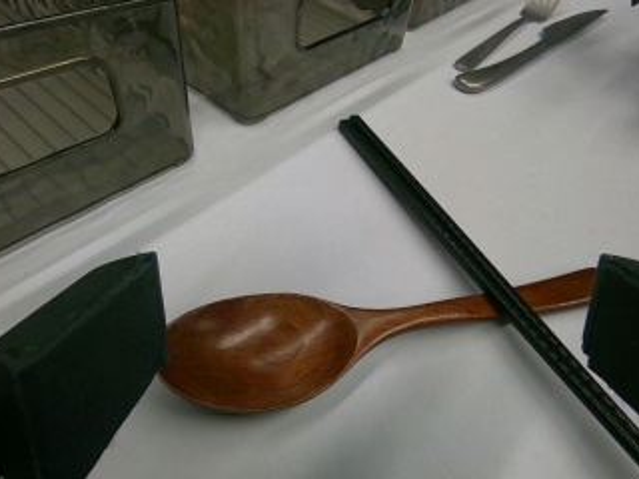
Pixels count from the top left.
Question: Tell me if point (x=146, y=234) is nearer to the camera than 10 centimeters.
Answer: no

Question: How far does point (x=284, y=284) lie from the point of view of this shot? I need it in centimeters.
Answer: around 17.5 centimeters

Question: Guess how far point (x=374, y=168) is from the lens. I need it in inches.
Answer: around 8.7 inches

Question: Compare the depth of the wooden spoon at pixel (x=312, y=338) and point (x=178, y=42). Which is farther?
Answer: point (x=178, y=42)

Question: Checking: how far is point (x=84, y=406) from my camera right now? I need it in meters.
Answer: around 0.064 meters

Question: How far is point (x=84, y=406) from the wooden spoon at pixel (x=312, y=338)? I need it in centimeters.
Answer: around 8.7 centimeters

